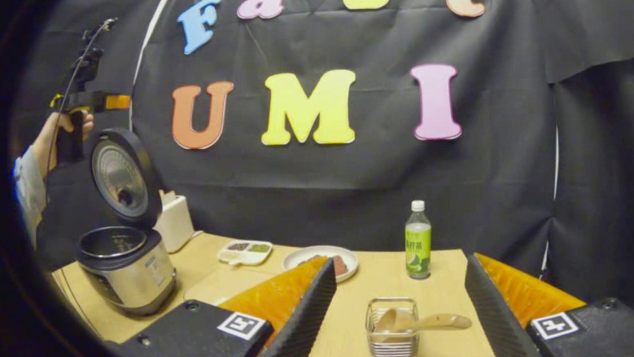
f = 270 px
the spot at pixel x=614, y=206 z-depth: 39 cm
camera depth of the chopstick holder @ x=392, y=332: 32 cm
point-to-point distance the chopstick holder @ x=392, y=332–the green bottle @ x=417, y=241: 31 cm
